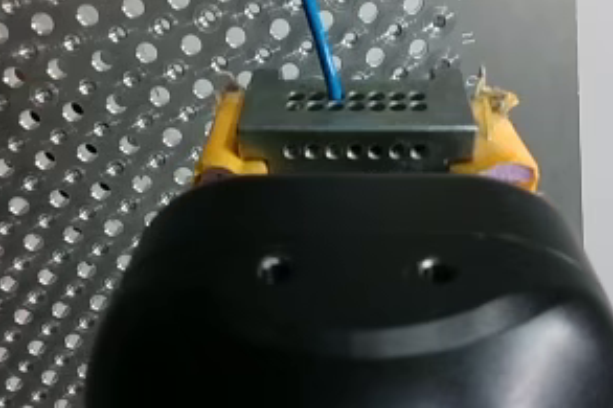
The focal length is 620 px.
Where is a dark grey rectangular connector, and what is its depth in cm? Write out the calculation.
Position in the image: (400, 128)
Edges: (239, 122), (473, 122)
Apparent size = 473 - 239 = 234 px
True size ≈ 4.7 cm
Distance = focal length · true size / apparent size = 620 · 4.7 / 234 = 12.5 cm
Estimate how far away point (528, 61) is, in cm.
29.1
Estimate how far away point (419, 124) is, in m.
0.125
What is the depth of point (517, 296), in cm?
6.9
